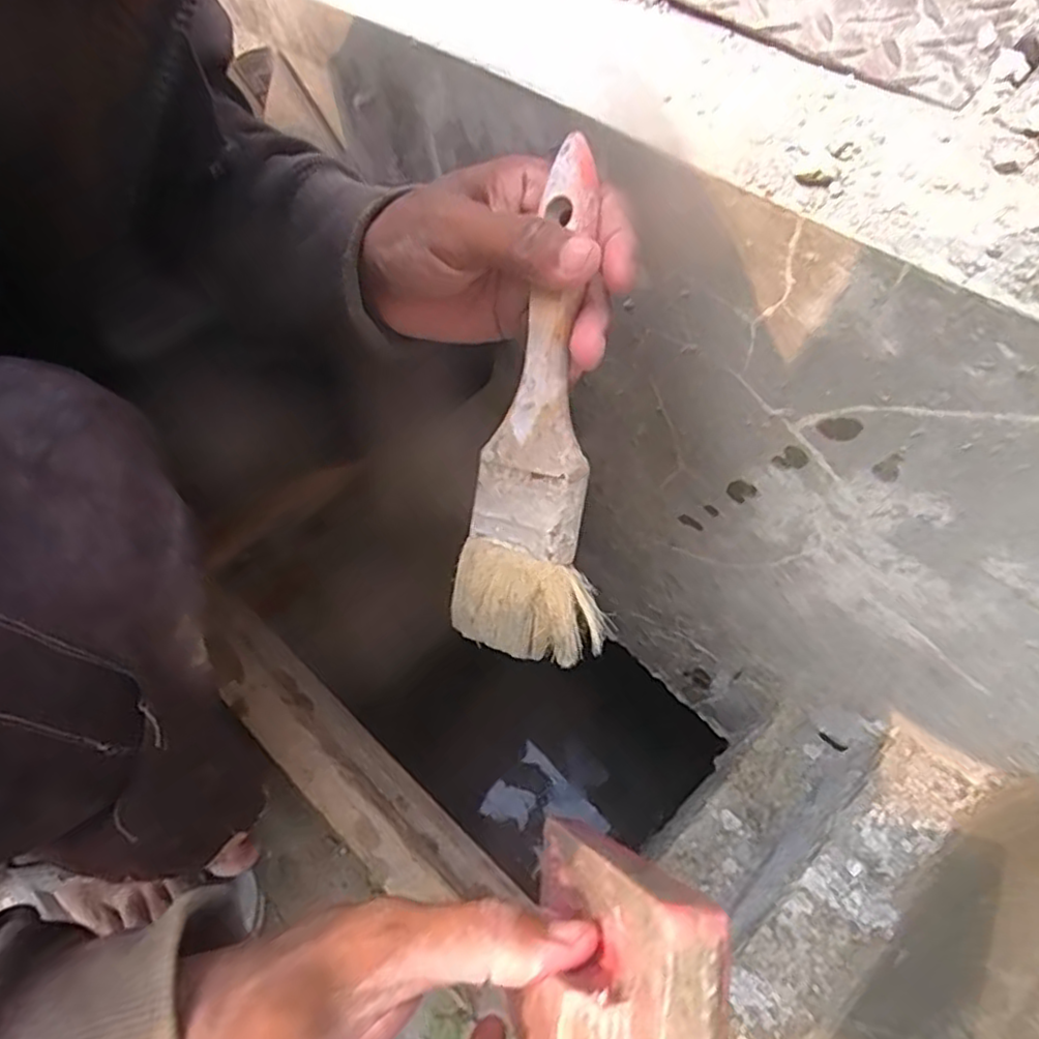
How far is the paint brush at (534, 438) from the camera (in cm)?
27.8
